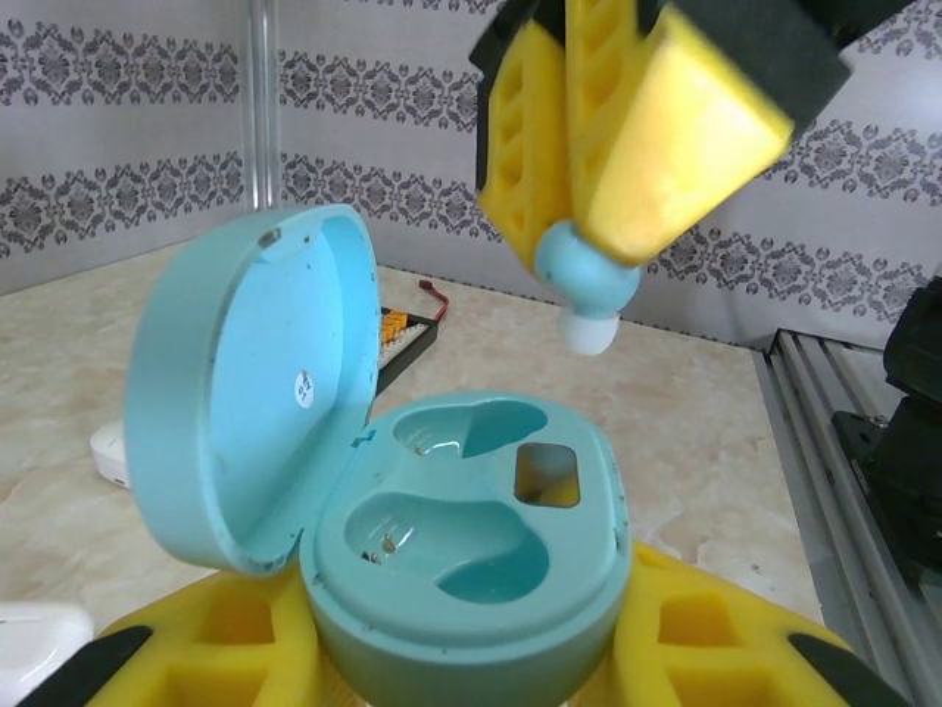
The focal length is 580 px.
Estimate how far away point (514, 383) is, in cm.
50.8
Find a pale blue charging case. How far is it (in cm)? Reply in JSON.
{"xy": [439, 526], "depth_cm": 7.4}
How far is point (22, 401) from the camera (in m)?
0.402
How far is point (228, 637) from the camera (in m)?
0.068
